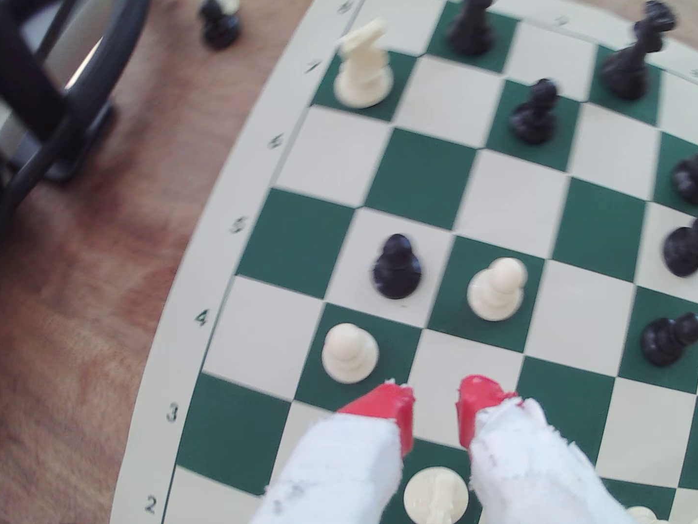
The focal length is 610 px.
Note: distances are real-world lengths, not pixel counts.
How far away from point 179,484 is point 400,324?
10.3cm

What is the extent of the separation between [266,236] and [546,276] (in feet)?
0.35

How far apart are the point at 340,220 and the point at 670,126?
0.490ft

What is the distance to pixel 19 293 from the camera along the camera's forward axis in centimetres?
23.1

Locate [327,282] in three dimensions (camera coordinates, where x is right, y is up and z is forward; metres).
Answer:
(-0.008, -0.008, 0.219)

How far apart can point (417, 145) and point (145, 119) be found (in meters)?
0.12

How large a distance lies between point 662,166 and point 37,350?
27.8cm

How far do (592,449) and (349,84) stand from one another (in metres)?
0.17

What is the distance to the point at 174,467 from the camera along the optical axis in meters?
0.20

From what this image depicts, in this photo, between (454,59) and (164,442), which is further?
(454,59)

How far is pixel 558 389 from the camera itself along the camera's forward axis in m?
0.20

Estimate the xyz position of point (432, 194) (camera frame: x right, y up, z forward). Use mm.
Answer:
(31, 26, 226)

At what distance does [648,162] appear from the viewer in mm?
222

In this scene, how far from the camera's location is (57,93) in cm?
21.2

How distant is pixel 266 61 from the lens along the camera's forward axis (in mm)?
252

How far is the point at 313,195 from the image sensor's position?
230mm

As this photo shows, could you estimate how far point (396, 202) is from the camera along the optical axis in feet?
0.74

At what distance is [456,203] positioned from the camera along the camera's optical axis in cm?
22.4

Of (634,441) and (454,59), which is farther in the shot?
(454,59)

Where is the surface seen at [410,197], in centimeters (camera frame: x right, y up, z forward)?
(2.3, 2.5, 22.6)
